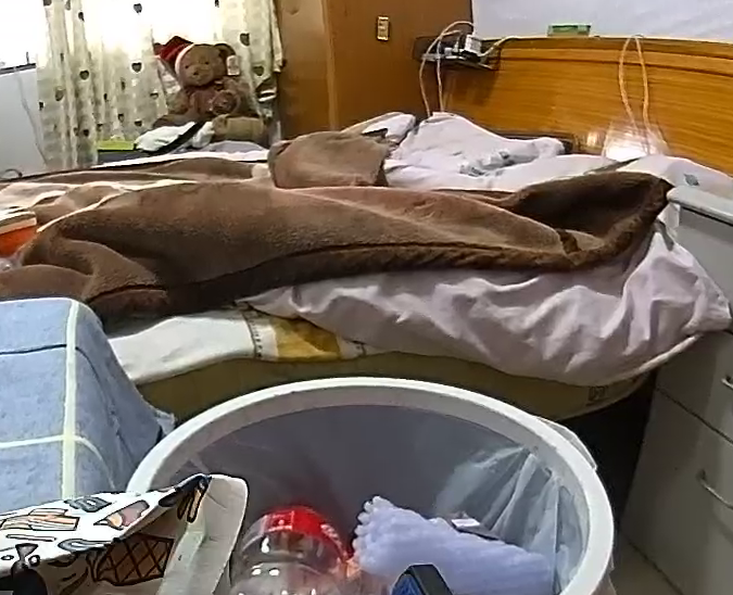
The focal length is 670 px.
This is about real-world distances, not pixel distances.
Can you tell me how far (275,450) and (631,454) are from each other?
0.88 meters

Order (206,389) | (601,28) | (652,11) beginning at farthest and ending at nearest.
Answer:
(601,28) → (652,11) → (206,389)

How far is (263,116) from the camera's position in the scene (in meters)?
2.79

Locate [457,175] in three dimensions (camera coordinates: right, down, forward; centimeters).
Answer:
(16.8, -22.0, 119.1)

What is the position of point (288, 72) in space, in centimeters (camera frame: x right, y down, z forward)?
(-28.4, -93.8, 266.3)

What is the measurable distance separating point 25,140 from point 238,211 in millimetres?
2207

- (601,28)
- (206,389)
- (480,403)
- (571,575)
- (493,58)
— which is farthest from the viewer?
(493,58)

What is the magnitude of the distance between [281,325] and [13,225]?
1.615ft

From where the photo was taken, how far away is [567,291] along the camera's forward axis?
0.86 meters

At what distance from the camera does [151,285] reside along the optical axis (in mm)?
842

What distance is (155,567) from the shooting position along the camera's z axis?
10.2cm

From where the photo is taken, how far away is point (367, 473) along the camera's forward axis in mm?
416

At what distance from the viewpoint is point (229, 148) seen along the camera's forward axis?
2501 millimetres

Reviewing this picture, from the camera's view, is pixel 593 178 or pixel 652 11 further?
pixel 652 11

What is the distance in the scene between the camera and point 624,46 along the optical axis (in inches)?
55.65

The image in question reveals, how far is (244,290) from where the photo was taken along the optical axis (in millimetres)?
853

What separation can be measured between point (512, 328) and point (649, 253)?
250mm

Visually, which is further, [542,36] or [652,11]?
[542,36]

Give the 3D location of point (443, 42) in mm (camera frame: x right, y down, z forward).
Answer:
(279, -823, 2061)

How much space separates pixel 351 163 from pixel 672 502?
778 mm

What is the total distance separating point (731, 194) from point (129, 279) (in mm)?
856

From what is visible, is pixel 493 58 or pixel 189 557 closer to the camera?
pixel 189 557

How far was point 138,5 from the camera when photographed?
253.6 cm
